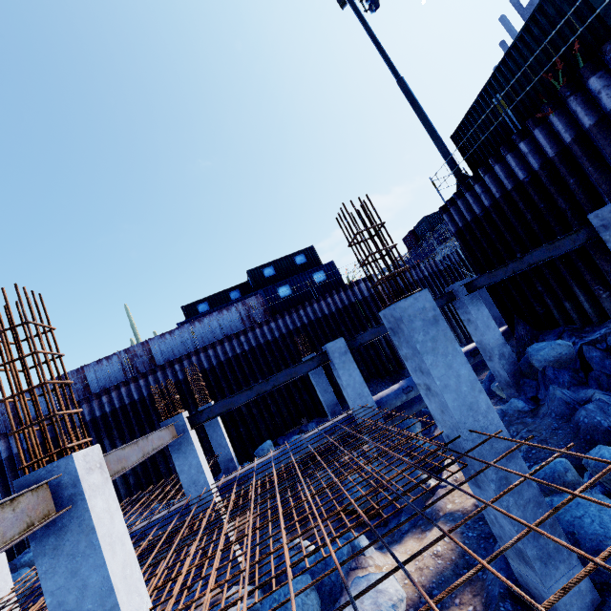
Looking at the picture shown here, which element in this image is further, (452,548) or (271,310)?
(271,310)

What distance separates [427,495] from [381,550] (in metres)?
2.09

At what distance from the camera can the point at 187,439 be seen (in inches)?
320

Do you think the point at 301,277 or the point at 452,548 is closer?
the point at 452,548

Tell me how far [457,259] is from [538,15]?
1987cm

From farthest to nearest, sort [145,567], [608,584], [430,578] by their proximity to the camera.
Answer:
1. [430,578]
2. [145,567]
3. [608,584]

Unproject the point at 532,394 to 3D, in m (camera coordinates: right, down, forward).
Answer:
(6.81, 2.68, 9.17)

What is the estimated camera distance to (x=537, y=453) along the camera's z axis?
6730mm

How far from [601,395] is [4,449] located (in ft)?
79.4

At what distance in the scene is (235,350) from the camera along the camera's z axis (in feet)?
60.1

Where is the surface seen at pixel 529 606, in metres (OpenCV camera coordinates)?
(3.13, 4.21, 4.27)

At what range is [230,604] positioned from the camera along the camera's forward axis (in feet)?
9.91

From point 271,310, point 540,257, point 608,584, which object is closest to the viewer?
point 608,584

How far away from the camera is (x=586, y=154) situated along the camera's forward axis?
307 inches

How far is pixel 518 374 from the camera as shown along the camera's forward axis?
9.90m

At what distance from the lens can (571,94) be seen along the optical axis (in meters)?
7.57

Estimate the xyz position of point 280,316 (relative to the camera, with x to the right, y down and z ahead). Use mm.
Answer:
(-1594, 692, 19250)

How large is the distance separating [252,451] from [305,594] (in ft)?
39.8

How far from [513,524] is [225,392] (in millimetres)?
15627

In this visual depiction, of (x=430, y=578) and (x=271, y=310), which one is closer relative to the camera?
(x=430, y=578)

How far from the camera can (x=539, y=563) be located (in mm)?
3865

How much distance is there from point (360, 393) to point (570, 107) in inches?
364

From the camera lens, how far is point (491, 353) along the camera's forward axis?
1012cm
